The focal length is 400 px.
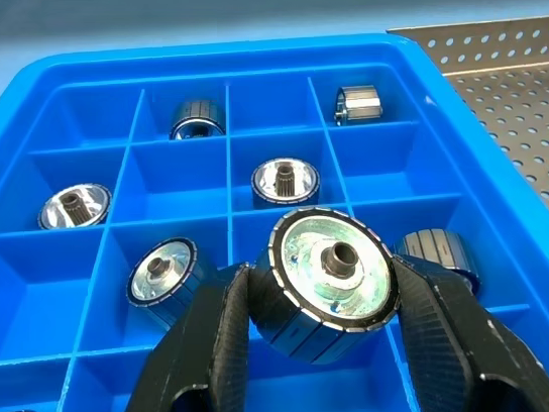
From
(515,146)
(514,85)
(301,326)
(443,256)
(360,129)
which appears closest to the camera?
(301,326)

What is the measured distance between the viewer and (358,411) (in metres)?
0.142

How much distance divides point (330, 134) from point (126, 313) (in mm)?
131

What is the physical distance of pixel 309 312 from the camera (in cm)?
9.2

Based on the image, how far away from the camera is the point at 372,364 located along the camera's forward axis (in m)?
0.146

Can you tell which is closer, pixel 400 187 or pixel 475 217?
pixel 475 217

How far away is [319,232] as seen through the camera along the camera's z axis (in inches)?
4.44

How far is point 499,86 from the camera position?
1.042ft

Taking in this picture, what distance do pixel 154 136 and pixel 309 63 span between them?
10.4 cm

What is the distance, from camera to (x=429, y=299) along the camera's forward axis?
0.263 feet

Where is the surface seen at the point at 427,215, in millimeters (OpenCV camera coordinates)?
(68, 4, 175)

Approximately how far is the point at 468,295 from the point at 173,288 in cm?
10.6

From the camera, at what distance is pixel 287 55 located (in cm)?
23.6

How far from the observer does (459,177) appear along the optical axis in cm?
17.2

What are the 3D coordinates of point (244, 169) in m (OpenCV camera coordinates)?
(-0.016, -0.020, 0.216)

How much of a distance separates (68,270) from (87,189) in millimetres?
40

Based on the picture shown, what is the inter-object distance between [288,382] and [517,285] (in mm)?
91

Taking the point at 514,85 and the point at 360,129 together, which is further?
the point at 514,85

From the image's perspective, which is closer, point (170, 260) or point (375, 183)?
point (170, 260)

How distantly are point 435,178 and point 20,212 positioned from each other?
0.199 m

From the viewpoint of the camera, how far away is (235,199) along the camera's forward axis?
21.8 centimetres

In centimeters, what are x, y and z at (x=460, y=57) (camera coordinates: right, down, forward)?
(15.6, -12.5, 33.0)

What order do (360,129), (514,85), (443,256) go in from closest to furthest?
(443,256) → (360,129) → (514,85)
